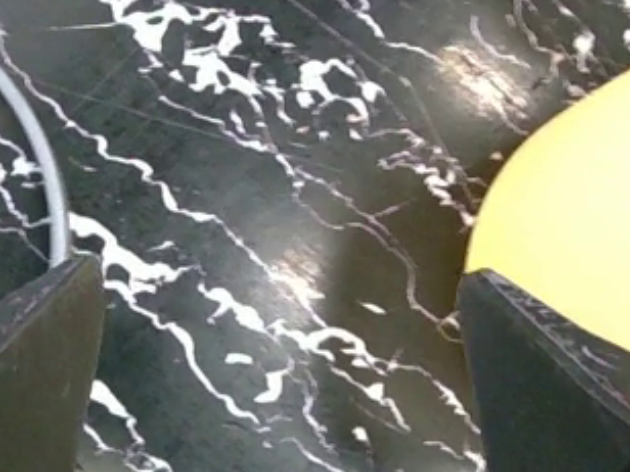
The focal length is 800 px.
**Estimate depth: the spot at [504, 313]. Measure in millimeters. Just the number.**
123

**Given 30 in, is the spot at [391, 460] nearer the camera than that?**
yep

